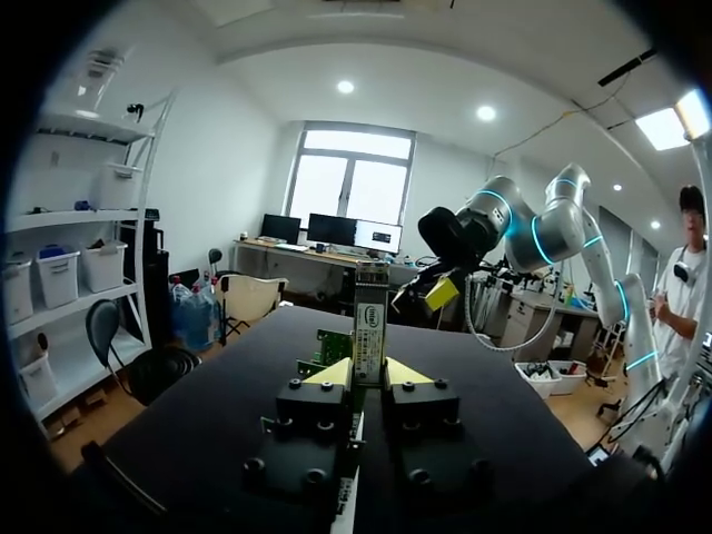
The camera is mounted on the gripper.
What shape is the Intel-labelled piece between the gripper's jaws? It is a long, narrow rectangular shape.
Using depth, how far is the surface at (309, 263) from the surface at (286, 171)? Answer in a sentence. Measured in 3D, the distance from the surface at (309, 263) to the surface at (286, 171) is 1.46 meters.
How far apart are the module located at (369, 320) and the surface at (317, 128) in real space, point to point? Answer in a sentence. The module located at (369, 320) and the surface at (317, 128) sit about 3.70 meters from each other.
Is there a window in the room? Yes, there is a window on the far wall.
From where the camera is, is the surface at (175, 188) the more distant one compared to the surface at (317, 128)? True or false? false
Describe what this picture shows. A gripper with yellow-tipped jaws holds an Intel-labelled metal module above a dark table with green circuit boards, in a white room with a robot arm, storage shelves, computer monitors and a person standing at the right.
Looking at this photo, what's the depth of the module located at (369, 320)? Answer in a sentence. The module located at (369, 320) lies at roughly 0.11 meters from the camera.
